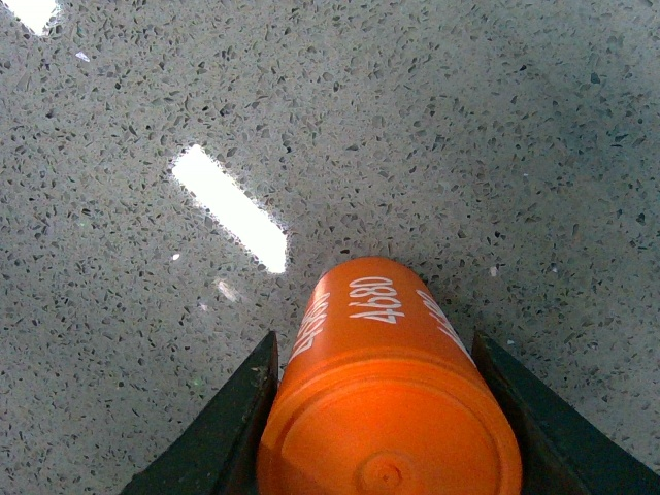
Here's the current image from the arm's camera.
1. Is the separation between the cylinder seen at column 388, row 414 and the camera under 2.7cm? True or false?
False.
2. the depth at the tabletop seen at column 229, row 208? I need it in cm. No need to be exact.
15cm.
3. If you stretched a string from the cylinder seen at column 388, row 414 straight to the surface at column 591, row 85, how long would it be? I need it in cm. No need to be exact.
13cm.
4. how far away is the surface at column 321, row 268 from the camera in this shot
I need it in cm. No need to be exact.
15cm.
